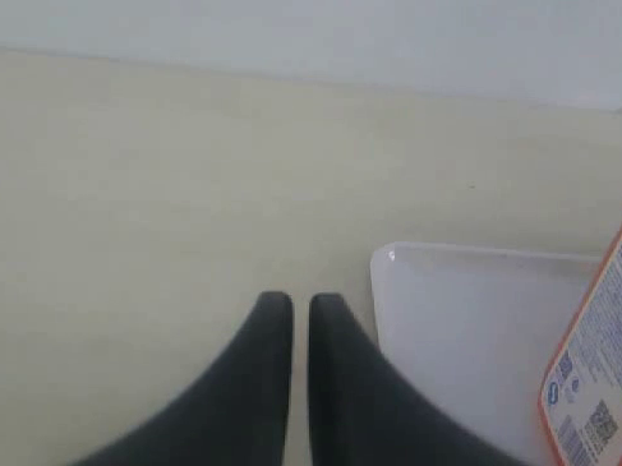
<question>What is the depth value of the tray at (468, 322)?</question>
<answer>0.397 metres</answer>
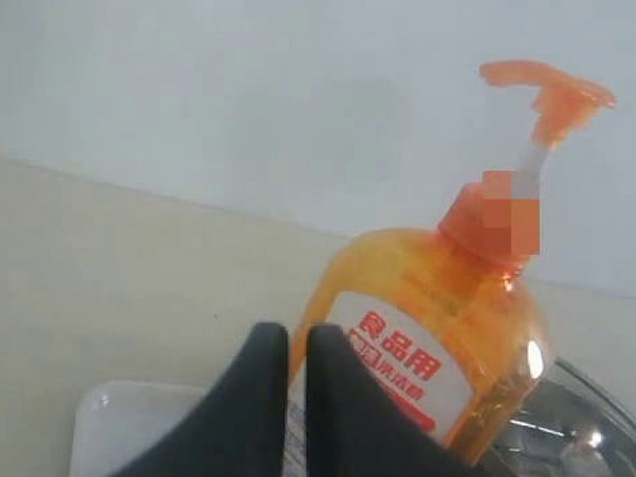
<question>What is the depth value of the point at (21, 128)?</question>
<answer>0.617 metres</answer>
